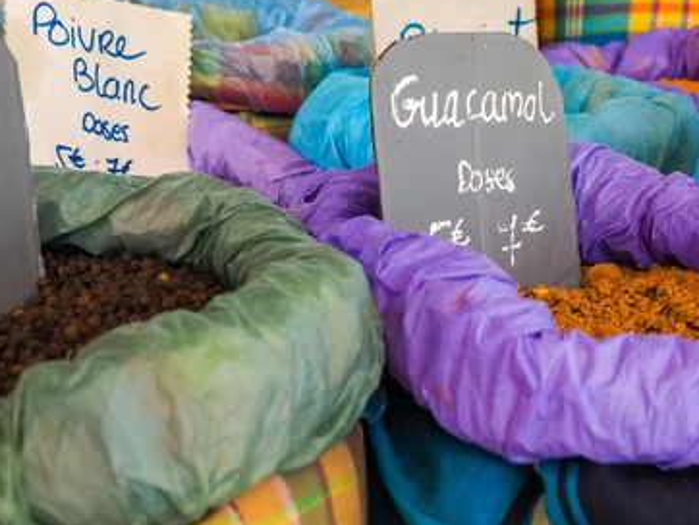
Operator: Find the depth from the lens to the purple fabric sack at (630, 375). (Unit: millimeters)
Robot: ~931 mm
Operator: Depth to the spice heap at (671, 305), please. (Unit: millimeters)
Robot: ~1081 mm
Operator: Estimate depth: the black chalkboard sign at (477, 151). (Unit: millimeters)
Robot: ~1117 mm
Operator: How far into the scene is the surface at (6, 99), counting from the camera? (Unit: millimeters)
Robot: ~1031 mm
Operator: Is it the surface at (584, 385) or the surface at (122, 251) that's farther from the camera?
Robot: The surface at (122, 251)
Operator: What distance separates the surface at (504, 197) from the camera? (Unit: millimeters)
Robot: ~1133 mm
